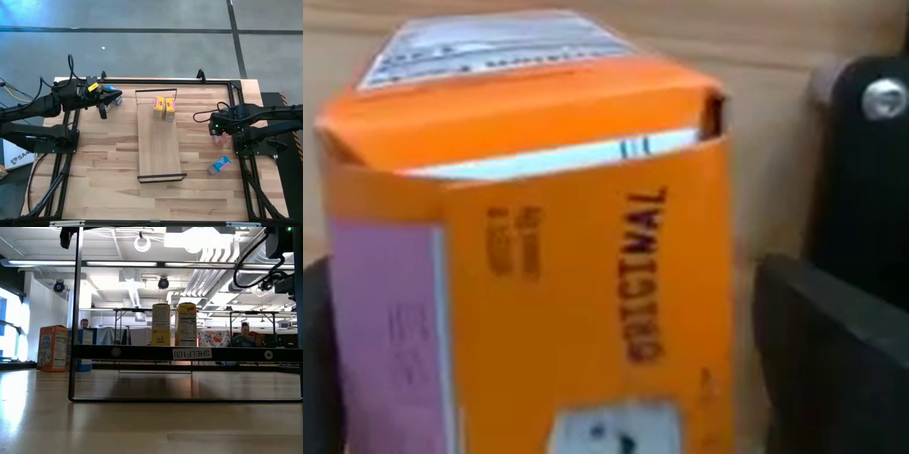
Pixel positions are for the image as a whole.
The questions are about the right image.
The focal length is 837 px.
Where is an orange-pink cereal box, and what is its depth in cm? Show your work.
Position in the image: (532, 332)
Opposite edges: (333, 325), (736, 305)
Apparent size = sqrt((736 - 333)**2 + (325 - 305)**2) = 403 px
Real size ~ 4.0 cm
Depth = focal length * real size / apparent size = 837 * 4.0 / 403 = 8.3 cm
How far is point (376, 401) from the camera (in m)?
0.082
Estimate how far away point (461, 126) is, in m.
0.077
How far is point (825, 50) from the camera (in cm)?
20.7
